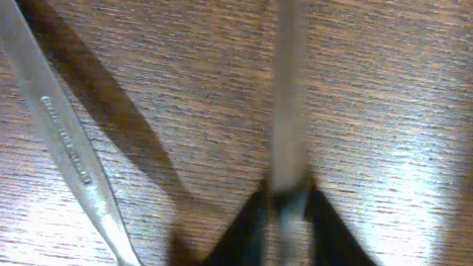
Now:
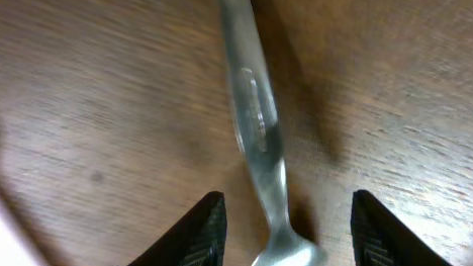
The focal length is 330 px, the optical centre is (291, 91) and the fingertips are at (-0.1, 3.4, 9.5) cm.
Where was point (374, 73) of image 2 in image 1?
[196, 76]
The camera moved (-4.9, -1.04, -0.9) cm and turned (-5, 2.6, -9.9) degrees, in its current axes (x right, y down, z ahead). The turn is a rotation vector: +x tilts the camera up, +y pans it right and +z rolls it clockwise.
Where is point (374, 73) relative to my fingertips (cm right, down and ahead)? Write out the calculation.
Same point in image 1: (196, 76)
Lens distortion: small
Without the rotation = (196, 76) rotated by (5, -2.6, 9.9) degrees = (185, 29)
Shift in x = 185 − 374 = -189 px
Pixels from centre = 185 − 291 = -106 px
Depth = (focal length × move right − pixels from centre × move ahead) ÷ shift = (330 × (-4.9) − (-106) × (-0.9)) ÷ (-189) = (-1617 − 95.4) ÷ (-189) = -1712.4 ÷ (-189) = 9.1 cm
Right of the camera = (x − centre x) × depth ÷ focal length = (374 − 291) × 9.1 ÷ 330 = 2.3 cm
Down from the camera = (y − centre y) × depth ÷ focal length = (73 − 91) × 9.1 ÷ 330 = -0.5 cm
Offset = (right, down, depth) − fingertips = (2.3, -0.5, 9.1) − (-0.1, 3.4, 9.5) = (2.4, -3.9, -0.4) cm
Between the fingers? no
